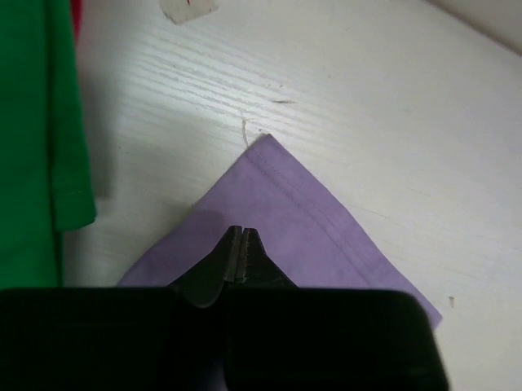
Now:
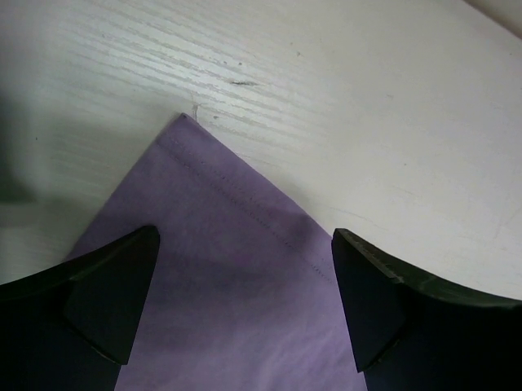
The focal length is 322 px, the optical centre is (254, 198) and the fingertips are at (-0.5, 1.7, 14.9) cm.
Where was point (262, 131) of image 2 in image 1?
[298, 141]
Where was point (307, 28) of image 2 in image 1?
[336, 56]
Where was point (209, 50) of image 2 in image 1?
[256, 75]
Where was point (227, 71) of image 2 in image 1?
[271, 92]
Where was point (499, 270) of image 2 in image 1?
[511, 268]
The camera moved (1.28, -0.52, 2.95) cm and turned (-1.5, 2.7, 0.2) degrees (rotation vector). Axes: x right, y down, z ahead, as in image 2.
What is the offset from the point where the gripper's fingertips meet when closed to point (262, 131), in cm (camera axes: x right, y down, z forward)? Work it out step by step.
Match in image 1: (298, 141)
Lens distortion: small
Without the rotation = (298, 141) rotated by (1.5, -2.7, -0.2) degrees = (283, 132)
Shift in x = 283 - 262 = 21 px
Pixels from centre = 283 - 254 = 29 px
Depth = (focal length × move right - pixels from centre × move ahead) / shift = (322 × 1.28 - 29 × 2.95) / 21 = (412.16 - 85.55) / 21 = 326.61 / 21 = 15.6 cm
Right of the camera = (x - centre x) × depth / focal length = (262 - 254) × 15.6 / 322 = 0.4 cm
Down from the camera = (y - centre y) × depth / focal length = (131 - 198) × 15.6 / 322 = -3.2 cm
From the fingertips = (right, down, depth) - fingertips = (0.4, -3.2, 15.6) - (-0.5, 1.7, 14.9) = (0.9, -4.9, 0.7) cm
If I closed now, would that point be between the fingertips? no
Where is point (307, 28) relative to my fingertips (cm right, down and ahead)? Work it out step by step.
Match in image 1: (336, 56)
Lens distortion: small
Without the rotation = (336, 56) rotated by (1.5, -2.7, -0.2) degrees = (320, 47)
Shift in y = 47 - 28 = 19 px
Pixels from centre = 47 - 198 = -151 px
Depth = (focal length × move down - pixels from centre × move ahead) / shift = (322 × (-0.52) - (-151) × 2.95) / 19 = (-167.44 - (-445.45)) / 19 = 278.01 / 19 = 14.6 cm
Right of the camera = (x - centre x) × depth / focal length = (307 - 254) × 14.6 / 322 = 2.4 cm
Down from the camera = (y - centre y) × depth / focal length = (28 - 198) × 14.6 / 322 = -7.7 cm
From the fingertips = (right, down, depth) - fingertips = (2.4, -7.7, 14.6) - (-0.5, 1.7, 14.9) = (2.9, -9.4, -0.3) cm
If I closed now, would that point be between the fingertips? no
